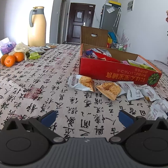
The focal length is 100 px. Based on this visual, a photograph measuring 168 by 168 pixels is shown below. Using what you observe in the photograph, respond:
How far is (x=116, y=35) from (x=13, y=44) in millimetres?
2990

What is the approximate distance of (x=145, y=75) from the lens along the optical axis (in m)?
0.30

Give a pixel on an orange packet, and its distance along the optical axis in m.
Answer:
[109,90], 0.250 m

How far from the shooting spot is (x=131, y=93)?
25.8 cm

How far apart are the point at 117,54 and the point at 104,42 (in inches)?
34.39

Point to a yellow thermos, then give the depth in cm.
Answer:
[37, 26], 52.0 cm

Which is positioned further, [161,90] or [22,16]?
[22,16]

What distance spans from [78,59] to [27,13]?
3004 millimetres

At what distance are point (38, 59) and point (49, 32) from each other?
8.245 ft

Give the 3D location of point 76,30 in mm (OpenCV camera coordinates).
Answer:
(-388, -2589, 4233)

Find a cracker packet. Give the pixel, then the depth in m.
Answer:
[81,83], 0.257 m

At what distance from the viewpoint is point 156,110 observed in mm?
200

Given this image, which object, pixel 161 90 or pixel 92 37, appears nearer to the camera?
pixel 161 90

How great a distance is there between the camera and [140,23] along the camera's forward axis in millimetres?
1335

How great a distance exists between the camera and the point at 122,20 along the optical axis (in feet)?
7.29

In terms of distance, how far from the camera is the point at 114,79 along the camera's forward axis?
12.41 inches

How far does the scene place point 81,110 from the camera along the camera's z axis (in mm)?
202

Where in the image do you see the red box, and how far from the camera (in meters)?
[115,73], 0.301 meters

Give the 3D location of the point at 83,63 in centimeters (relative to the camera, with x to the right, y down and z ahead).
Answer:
(-0.2, -6.1, 28.2)

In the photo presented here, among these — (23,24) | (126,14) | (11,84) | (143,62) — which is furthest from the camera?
(23,24)

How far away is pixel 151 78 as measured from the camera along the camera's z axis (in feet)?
1.01
